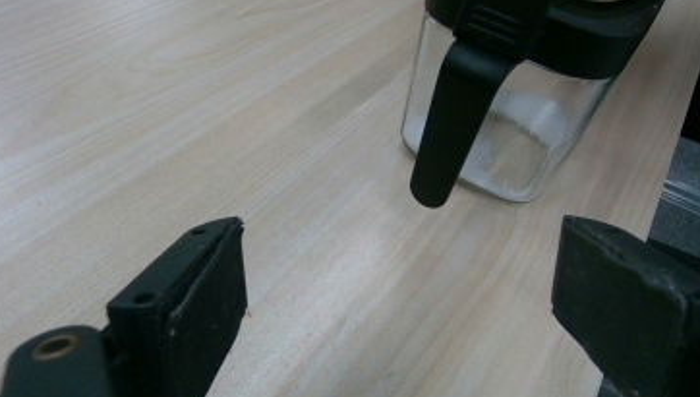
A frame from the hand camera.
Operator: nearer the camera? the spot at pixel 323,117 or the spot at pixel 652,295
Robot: the spot at pixel 652,295
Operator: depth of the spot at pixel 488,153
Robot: Its depth is about 170mm.
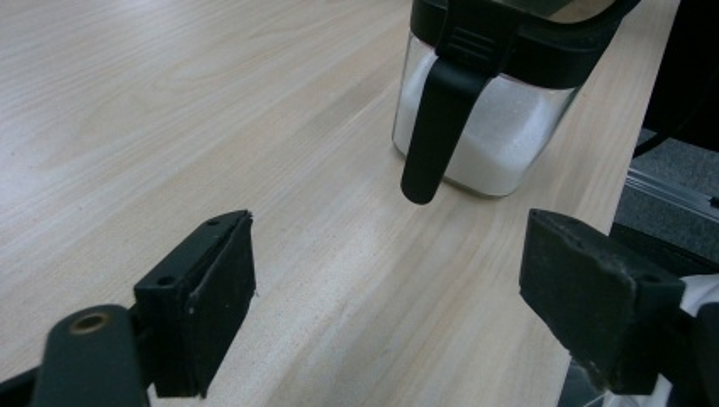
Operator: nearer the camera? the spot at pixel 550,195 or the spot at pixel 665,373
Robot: the spot at pixel 665,373
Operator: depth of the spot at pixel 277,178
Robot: Its depth is about 188mm.
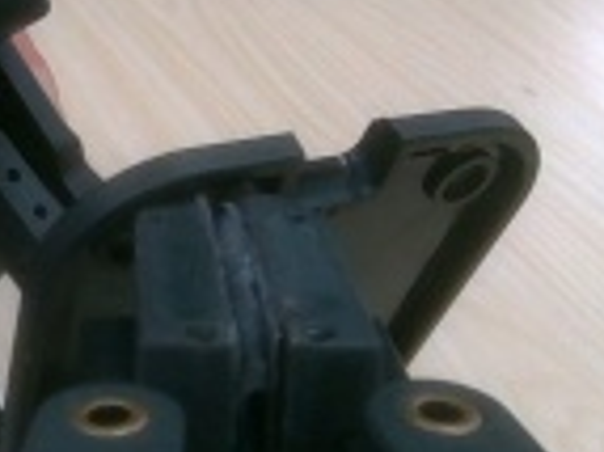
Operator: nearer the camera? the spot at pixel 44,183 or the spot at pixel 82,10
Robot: the spot at pixel 44,183
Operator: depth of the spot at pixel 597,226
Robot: Its depth is about 414mm.
